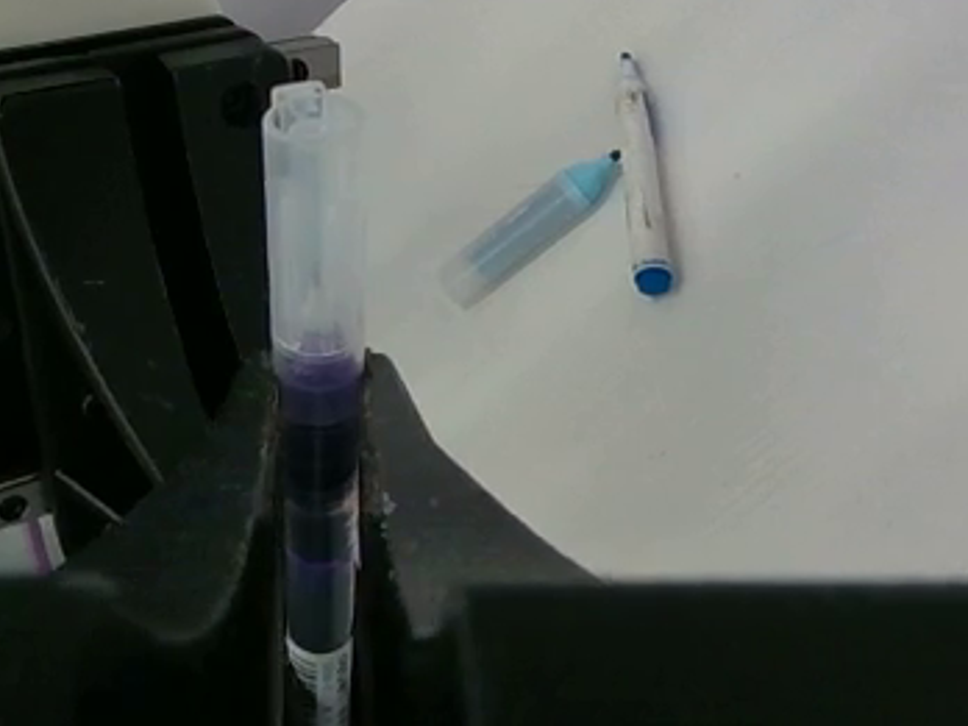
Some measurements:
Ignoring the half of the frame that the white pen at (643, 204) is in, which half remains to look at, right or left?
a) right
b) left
b)
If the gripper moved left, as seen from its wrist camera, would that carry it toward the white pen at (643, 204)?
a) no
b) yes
a)
